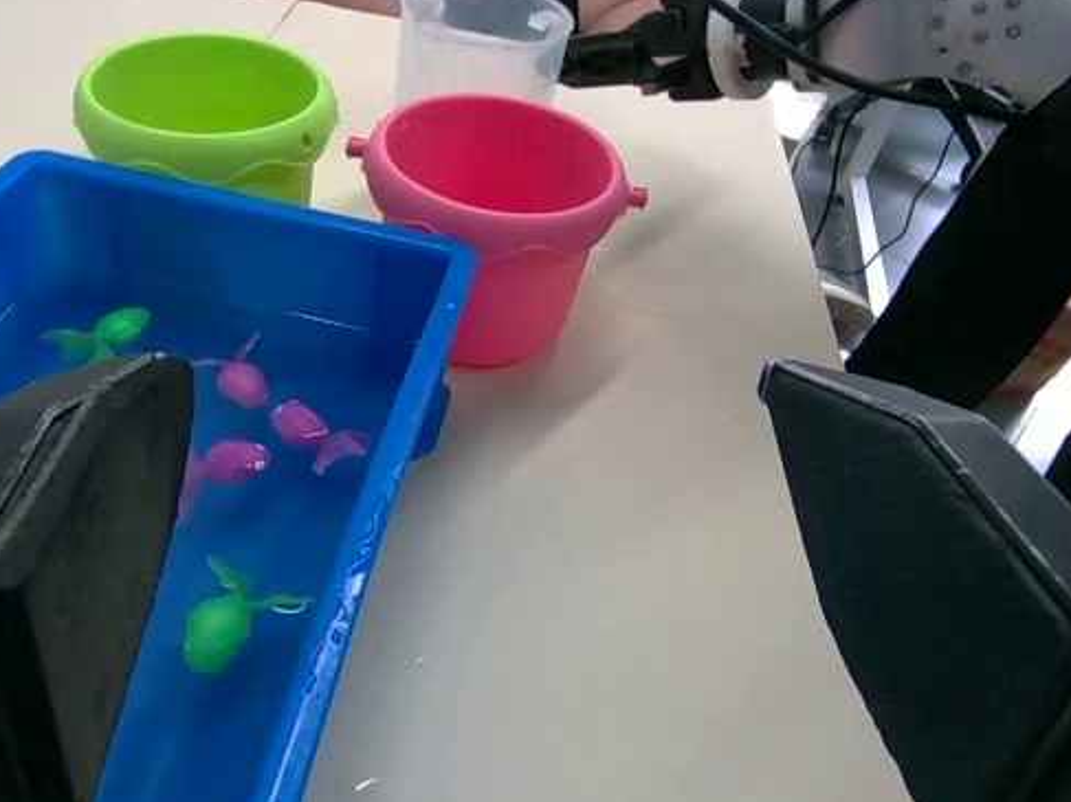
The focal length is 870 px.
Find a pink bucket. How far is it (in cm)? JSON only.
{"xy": [504, 174], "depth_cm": 44.5}
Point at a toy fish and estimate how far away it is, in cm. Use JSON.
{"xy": [117, 328], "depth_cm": 35.6}
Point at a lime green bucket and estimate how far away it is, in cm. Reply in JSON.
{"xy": [240, 146], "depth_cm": 37.6}
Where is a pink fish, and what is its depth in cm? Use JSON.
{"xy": [297, 425], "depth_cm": 33.4}
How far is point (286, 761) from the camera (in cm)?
18.7
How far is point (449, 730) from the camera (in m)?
0.271
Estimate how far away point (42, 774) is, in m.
0.065
